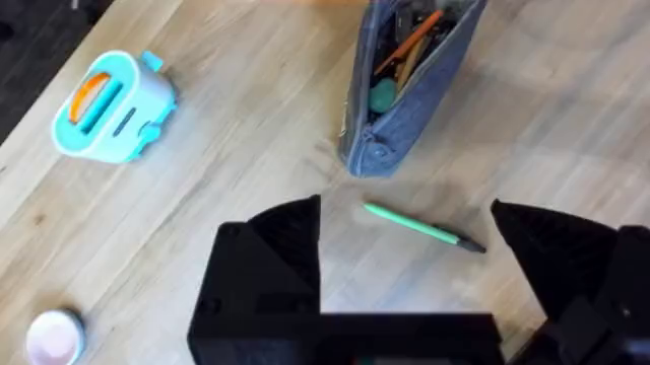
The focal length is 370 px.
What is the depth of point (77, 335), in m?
0.495
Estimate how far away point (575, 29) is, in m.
0.433
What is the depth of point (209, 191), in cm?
49.0
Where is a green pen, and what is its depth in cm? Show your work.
Position in the image: (421, 227)
Endpoints: (362, 205), (485, 250)
Size in the image = √((485 − 362)² + (250 − 205)²) = 131 px
Real size ≈ 15.0 cm
Distance from the camera = focal length × real size ÷ size in the image = 370 × 15.0 ÷ 131 = 42.4 cm
